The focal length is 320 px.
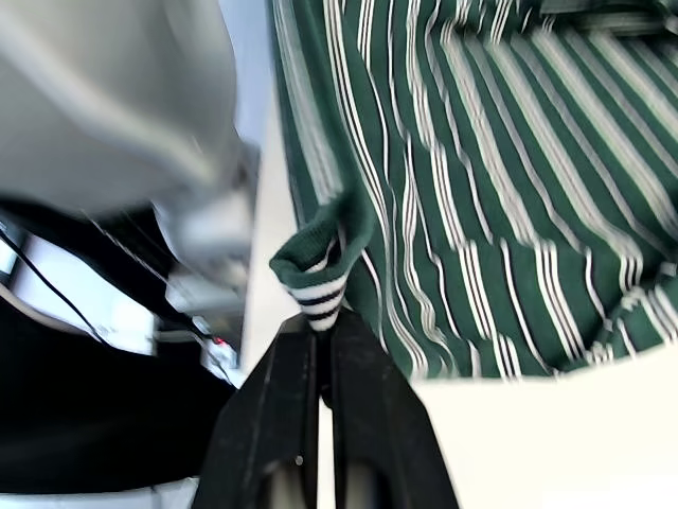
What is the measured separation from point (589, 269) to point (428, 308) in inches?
3.43

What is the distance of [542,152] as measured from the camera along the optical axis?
21.1 centimetres

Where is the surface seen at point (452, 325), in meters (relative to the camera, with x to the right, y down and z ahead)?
(0.061, 0.024, 0.167)

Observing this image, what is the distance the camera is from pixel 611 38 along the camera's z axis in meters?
0.238

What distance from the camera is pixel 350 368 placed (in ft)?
0.217

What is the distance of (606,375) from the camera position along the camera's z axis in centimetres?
15.5

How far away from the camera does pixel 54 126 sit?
0.132m

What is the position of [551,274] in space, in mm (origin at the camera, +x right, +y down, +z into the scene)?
(112, -2, 167)

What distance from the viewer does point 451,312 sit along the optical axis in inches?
6.65

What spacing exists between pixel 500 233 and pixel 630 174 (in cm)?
9.5

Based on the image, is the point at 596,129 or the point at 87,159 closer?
the point at 87,159

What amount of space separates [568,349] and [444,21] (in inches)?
9.81

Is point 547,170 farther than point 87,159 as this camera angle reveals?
Yes

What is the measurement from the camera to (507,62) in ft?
0.810

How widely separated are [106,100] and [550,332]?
232 millimetres

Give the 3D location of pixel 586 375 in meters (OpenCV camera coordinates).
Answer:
(0.122, 0.048, 0.157)

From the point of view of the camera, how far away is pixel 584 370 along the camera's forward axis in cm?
15.7

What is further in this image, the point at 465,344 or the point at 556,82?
the point at 556,82

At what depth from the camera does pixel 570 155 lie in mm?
207

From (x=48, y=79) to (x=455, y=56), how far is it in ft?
0.840
